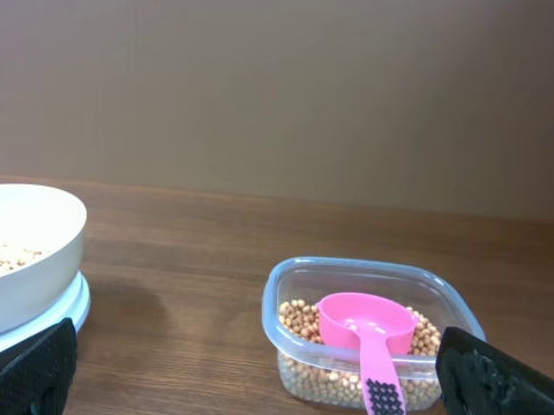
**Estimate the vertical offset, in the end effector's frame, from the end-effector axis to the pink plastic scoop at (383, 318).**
down by 14.4 cm

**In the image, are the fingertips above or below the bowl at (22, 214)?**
below

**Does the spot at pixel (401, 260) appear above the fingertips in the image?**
yes

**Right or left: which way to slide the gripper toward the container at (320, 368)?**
right

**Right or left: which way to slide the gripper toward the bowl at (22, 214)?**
left

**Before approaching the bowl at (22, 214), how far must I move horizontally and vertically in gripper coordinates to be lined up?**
left by 23.3 cm / down by 8.7 cm

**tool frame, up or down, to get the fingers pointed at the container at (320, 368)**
down

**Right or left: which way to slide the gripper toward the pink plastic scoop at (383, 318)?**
right

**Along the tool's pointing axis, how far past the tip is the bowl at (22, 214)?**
around 25.5 cm

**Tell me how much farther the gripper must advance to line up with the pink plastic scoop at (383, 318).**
around 17.5 cm

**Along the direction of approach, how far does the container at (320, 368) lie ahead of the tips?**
around 11.6 cm

